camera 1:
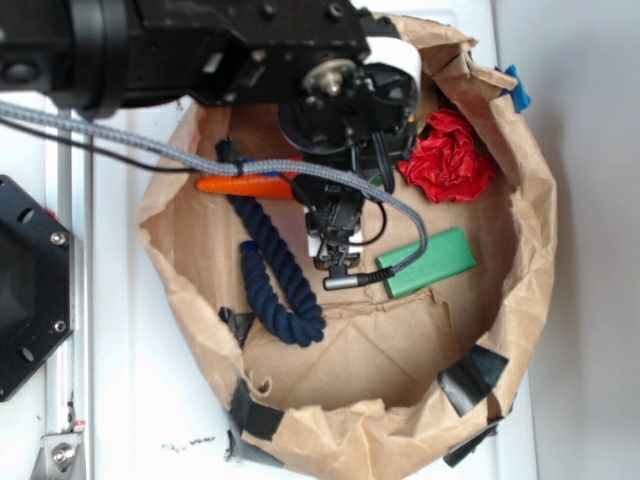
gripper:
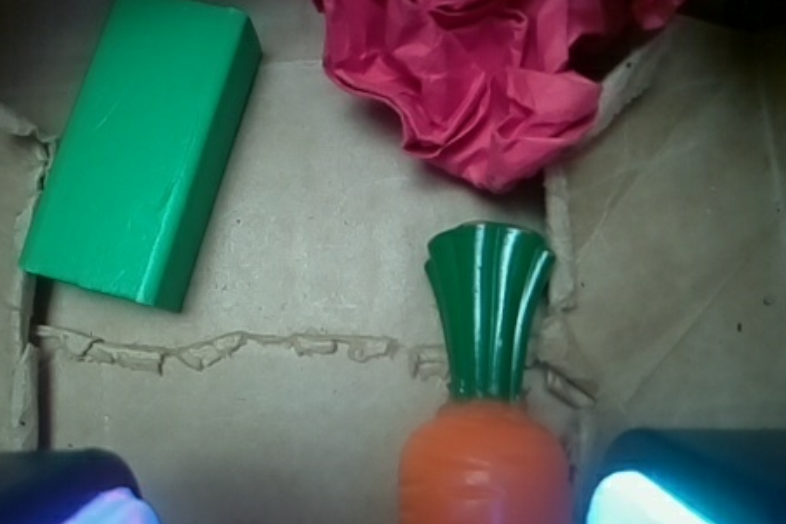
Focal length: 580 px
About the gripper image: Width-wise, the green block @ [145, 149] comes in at 31 millimeters.
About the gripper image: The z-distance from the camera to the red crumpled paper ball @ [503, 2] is 92 millimeters.
